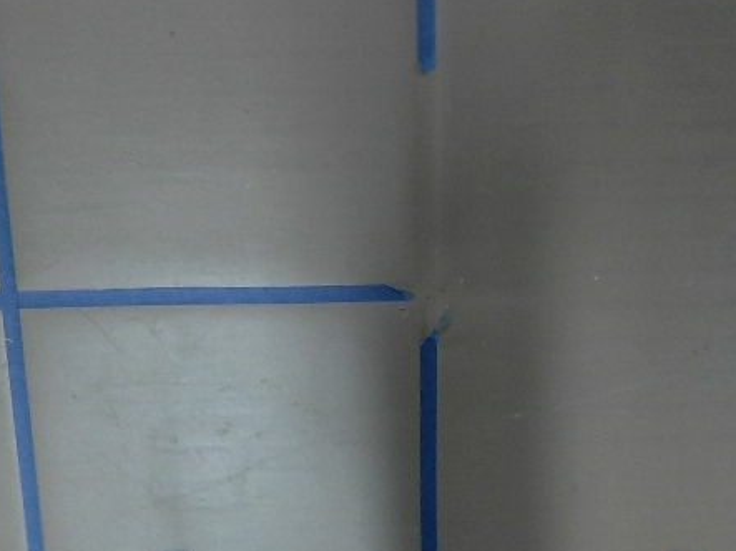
- the spot at pixel (467, 482) depth: 17.8 in
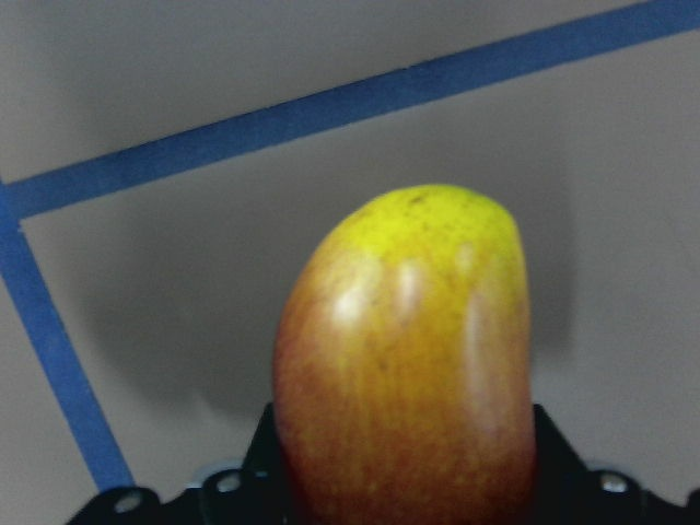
- the spot at pixel (520, 228) depth: 6.0 in
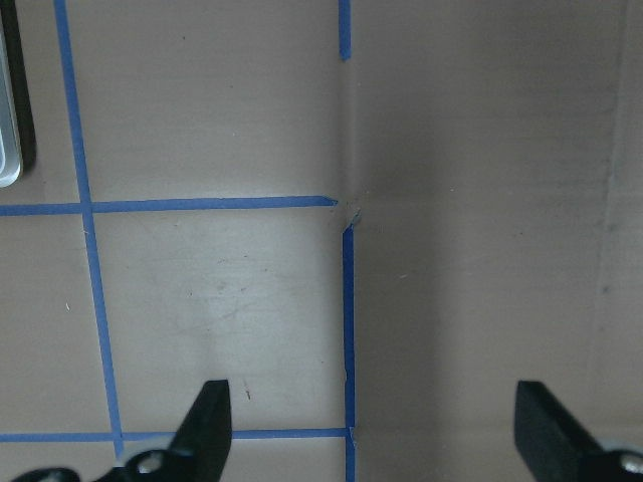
- the spot at pixel (439, 147) depth: 16.3 in
